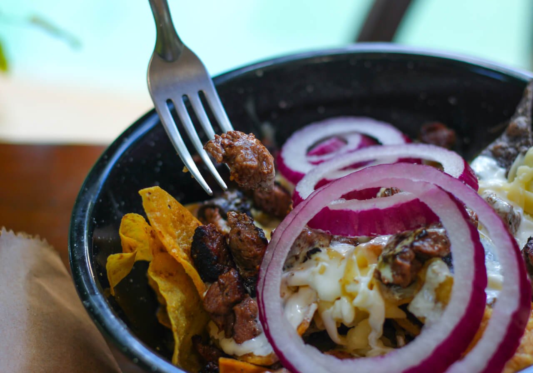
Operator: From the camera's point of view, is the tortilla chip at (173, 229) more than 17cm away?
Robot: Yes.
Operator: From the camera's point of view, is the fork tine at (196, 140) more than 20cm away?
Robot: Yes.
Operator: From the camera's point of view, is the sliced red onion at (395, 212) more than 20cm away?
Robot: Yes.
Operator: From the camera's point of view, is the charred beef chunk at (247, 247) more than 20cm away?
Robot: Yes.
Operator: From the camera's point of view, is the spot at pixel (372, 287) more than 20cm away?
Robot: Yes.
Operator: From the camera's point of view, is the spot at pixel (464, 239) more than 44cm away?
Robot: No.
